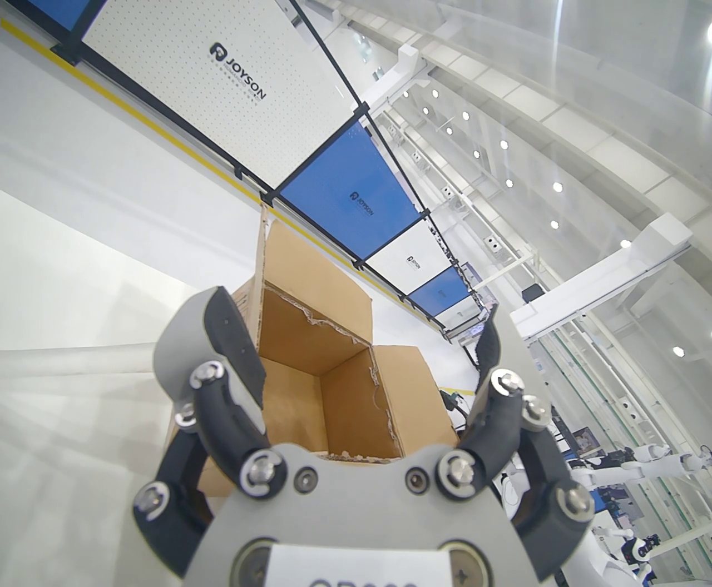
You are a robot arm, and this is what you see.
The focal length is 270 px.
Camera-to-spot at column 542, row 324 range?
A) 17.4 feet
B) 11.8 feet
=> A) 17.4 feet
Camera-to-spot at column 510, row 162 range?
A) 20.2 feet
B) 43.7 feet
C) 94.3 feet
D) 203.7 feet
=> A) 20.2 feet
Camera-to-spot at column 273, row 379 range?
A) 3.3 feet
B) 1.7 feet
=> B) 1.7 feet
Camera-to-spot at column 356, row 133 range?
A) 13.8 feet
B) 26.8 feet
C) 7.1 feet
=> C) 7.1 feet
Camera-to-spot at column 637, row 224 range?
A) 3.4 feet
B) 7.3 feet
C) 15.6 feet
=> C) 15.6 feet
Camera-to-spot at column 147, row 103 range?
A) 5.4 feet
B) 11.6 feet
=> A) 5.4 feet
